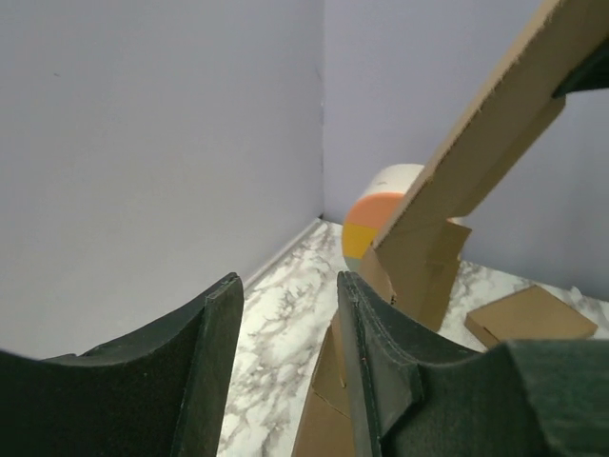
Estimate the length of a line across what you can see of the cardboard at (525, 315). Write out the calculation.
Physical span ≈ 21.6 cm
Edge pixels: (465, 322), (574, 310)
Apparent span = sqrt((574 - 465)^2 + (322 - 310)^2) = 110 px
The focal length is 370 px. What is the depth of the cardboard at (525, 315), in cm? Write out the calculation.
Depth = focal length * physical span / apparent span = 370 * 21.6 / 110 = 72.7 cm
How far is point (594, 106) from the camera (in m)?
0.69
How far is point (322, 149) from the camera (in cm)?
103.8
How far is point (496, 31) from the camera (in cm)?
70.8
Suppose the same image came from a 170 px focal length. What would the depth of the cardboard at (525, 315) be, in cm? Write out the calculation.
Depth = focal length * physical span / apparent span = 170 * 21.6 / 110 = 33.4 cm
